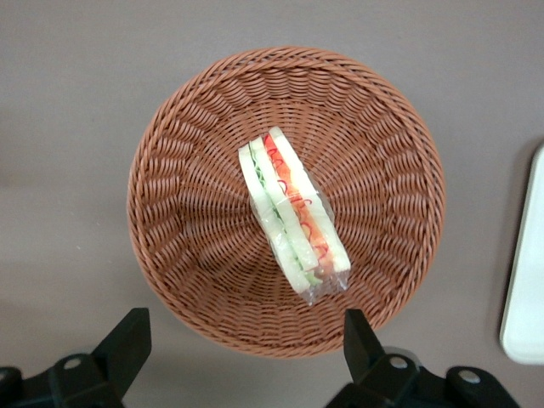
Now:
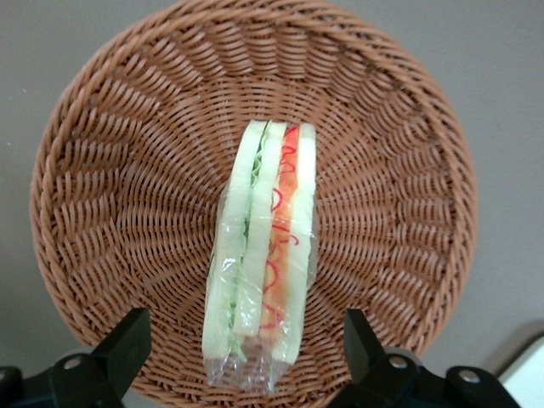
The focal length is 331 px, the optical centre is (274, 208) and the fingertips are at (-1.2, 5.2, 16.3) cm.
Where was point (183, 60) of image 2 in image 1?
[202, 112]
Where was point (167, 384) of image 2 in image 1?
[252, 340]
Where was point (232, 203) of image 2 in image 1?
[260, 205]
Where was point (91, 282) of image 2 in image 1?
[177, 276]
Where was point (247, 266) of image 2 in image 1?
[290, 232]
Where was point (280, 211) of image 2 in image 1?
[289, 190]
